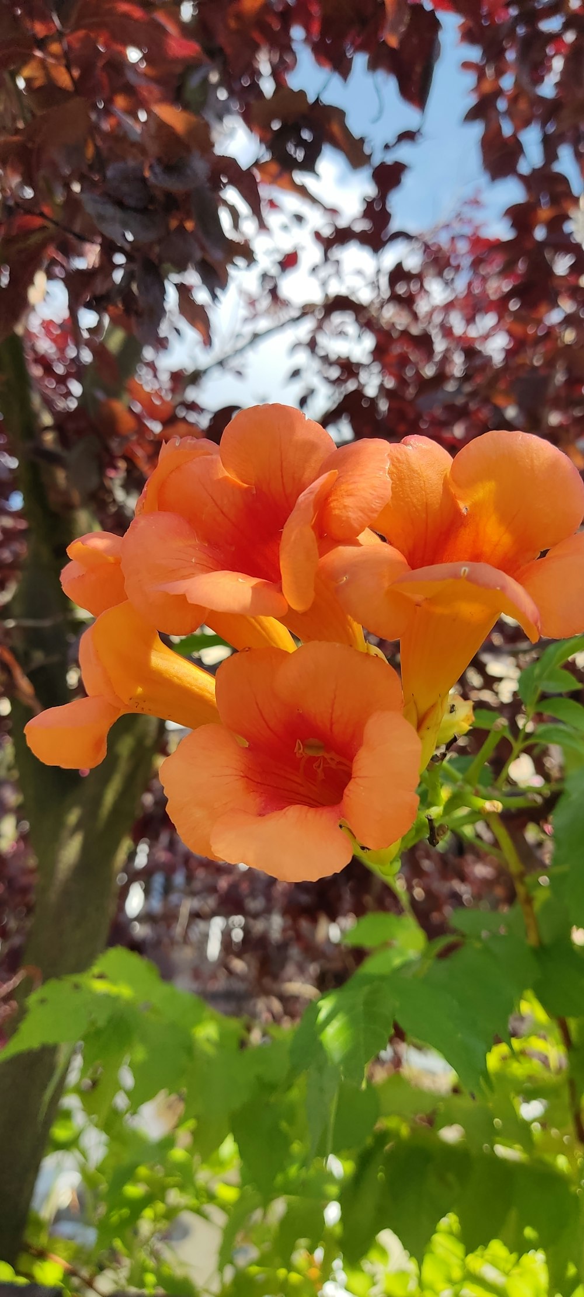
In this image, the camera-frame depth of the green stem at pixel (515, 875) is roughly 22 cm.
